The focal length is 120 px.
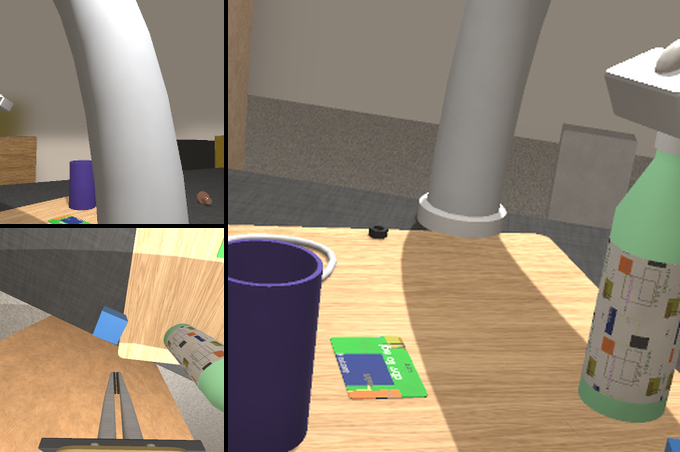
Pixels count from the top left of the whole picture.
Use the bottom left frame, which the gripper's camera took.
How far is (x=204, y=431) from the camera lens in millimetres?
1924

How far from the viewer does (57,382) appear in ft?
1.347

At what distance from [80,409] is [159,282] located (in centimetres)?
40.3

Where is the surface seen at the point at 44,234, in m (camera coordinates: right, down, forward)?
(-0.110, -0.171, 0.187)

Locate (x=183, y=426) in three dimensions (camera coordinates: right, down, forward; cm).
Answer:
(30.5, 37.4, 53.1)

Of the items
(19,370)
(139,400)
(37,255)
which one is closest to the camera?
(37,255)

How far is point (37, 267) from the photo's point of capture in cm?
20.7

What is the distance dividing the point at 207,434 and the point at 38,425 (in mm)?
2690

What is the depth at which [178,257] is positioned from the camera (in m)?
0.197

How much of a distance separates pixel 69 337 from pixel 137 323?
53.1 cm

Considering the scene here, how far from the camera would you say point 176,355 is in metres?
0.203

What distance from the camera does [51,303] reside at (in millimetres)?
234

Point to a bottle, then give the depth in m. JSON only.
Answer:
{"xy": [215, 371], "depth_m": 0.134}

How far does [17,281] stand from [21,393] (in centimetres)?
29.8

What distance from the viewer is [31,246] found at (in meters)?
0.194

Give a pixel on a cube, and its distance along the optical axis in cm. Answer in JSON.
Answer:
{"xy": [110, 325], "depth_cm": 20.0}

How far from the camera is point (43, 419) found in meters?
0.305

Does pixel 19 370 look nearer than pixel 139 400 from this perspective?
Yes

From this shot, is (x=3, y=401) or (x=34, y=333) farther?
(x=34, y=333)
